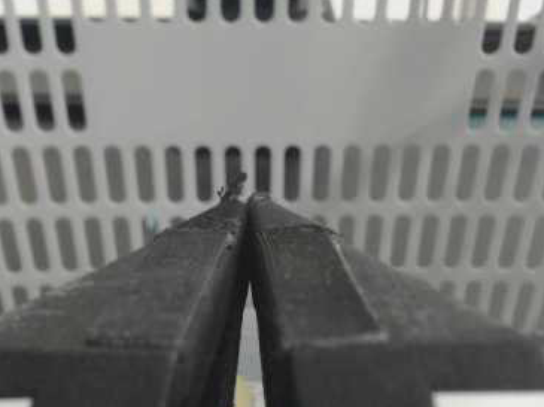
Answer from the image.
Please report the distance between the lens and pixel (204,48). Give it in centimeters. Its depth is about 46.2 centimeters.
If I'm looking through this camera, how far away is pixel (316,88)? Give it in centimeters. The camera is 47.9 centimeters from pixel (316,88).
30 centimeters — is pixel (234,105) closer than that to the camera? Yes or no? No
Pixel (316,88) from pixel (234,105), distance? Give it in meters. 0.042 meters or so.
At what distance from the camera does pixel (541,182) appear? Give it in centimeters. The depth is 52.0 centimeters.
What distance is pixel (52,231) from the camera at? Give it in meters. That's 0.522 meters.
